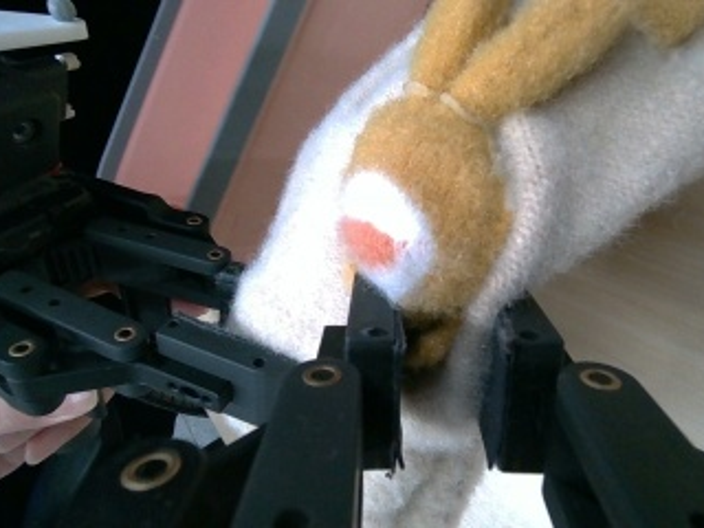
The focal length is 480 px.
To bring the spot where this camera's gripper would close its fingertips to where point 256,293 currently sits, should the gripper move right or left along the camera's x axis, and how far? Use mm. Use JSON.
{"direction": "left", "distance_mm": 45}

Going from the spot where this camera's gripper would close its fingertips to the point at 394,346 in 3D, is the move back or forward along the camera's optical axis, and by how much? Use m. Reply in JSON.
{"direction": "back", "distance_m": 0.035}

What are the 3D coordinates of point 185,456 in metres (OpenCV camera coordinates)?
(-0.019, 0.023, 0.057)

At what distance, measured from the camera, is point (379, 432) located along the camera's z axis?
0.078 m

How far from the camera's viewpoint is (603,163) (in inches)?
3.43

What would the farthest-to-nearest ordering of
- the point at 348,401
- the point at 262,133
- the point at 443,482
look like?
the point at 262,133 > the point at 443,482 > the point at 348,401

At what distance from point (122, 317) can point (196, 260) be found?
3.6 centimetres

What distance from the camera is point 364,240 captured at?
95 millimetres

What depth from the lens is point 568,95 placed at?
8.6 cm

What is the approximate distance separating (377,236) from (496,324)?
28 millimetres

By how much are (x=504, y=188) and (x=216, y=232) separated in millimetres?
185

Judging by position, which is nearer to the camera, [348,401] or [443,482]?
[348,401]

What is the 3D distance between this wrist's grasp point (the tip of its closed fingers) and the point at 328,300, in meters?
0.030

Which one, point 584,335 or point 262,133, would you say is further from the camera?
point 262,133

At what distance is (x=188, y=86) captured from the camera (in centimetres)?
38.8

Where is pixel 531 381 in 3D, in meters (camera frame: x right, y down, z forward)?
(0.029, 0.019, 0.075)

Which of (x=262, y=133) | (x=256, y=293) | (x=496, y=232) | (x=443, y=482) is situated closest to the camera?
(x=496, y=232)

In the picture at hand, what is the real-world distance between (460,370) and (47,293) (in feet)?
0.372

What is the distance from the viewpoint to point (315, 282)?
13.3cm

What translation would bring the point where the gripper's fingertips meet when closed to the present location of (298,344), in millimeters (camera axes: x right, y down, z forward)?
(-32, 14, 26)

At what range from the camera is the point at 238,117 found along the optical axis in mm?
229

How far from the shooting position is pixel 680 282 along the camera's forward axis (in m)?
0.151

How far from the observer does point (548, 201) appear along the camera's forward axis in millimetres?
85

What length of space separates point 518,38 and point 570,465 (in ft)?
0.230

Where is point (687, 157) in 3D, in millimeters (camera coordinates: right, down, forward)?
(64, -20, 86)

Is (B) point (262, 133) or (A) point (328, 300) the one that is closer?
(A) point (328, 300)

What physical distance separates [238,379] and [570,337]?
12.1 cm
